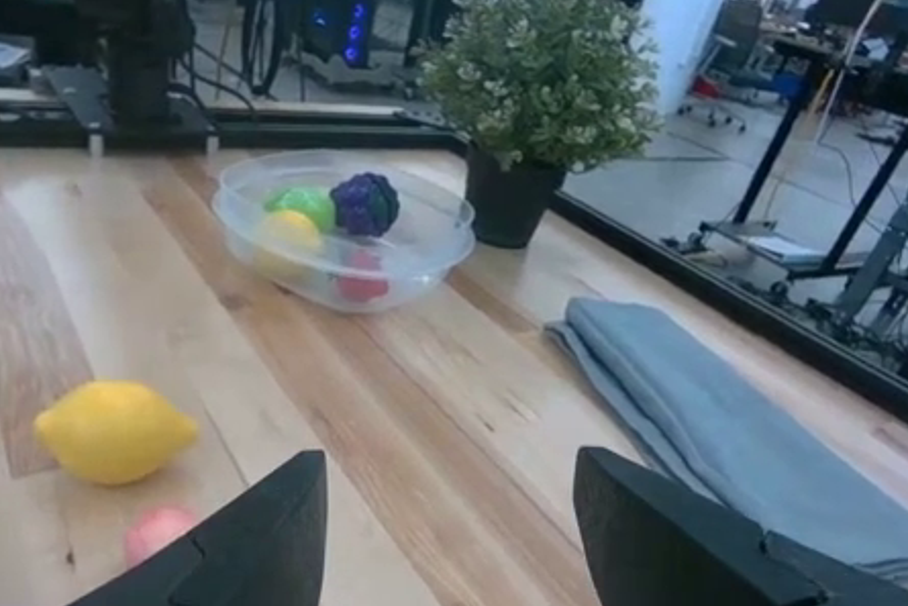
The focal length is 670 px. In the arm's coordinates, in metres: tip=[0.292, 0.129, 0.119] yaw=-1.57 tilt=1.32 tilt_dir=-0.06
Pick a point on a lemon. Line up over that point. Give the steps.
Lemon: pixel (113, 429)
Spot straight below the gripper: below the picture
Error right in the picture ≈ -0.097 m
Error up in the picture ≈ 0.118 m
Picture right, in the arm's axes = (cos(yaw), sin(yaw)) = (cos(-1.57), sin(-1.57)) = (0.001, -1.000)
Picture up, in the arm's axes = (-sin(yaw), cos(yaw)) = (1.000, 0.001)
Move = error right * picture right + error up * picture up = -0.097 * (0.001, -1.000) + 0.118 * (1.000, 0.001) = (0.118, 0.097) m
New position = tip + move = (0.292, 0.129) + (0.118, 0.097) = (0.410, 0.226) m
Length of the move = sqrt(0.118^2 + 0.097^2) = 0.153 m
Lined up before moving (within 0.02 m)? 0.153 >= 0.02, so no
